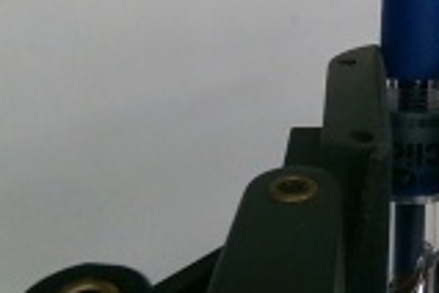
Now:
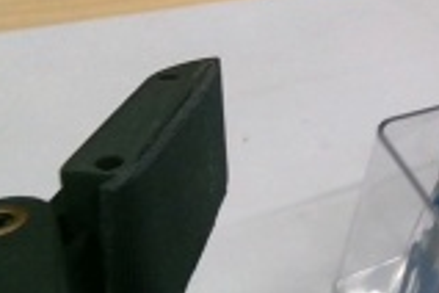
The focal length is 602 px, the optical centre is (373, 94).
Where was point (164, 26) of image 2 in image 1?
out of view
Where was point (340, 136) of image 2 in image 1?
out of view
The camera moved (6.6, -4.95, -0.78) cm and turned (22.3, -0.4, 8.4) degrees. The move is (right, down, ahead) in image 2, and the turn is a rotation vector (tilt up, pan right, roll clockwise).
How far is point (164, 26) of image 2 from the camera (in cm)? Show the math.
Match in image 1: out of view, so can't triangulate
Estimated depth ≈ 37.7 cm
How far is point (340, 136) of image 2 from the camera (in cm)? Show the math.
Match in image 1: out of view, so can't triangulate
Estimated depth ≈ 33.8 cm
